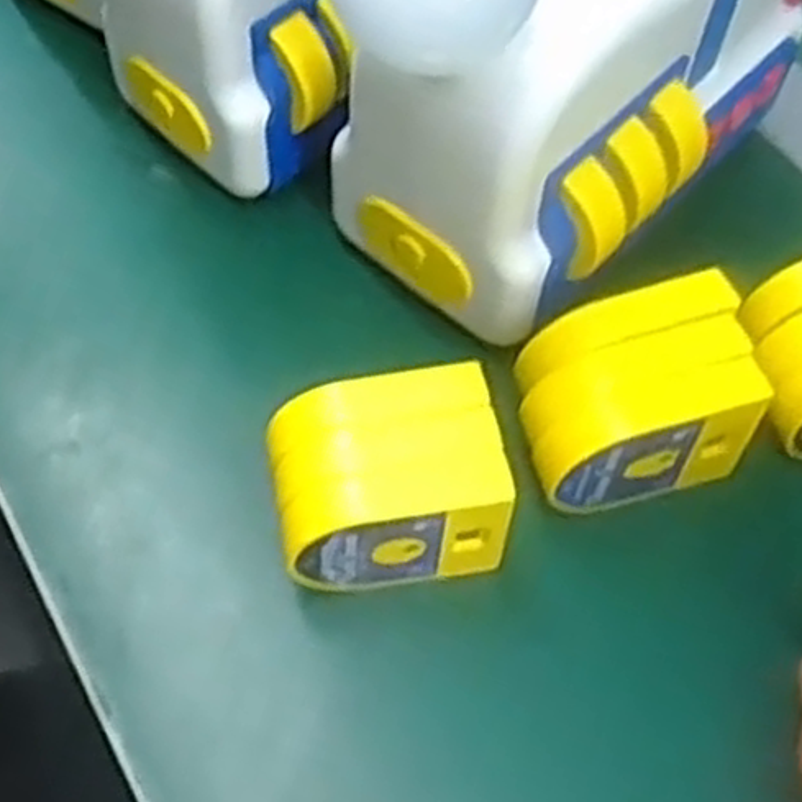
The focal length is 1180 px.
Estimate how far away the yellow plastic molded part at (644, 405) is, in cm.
41.2
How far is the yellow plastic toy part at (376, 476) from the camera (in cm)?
39.1
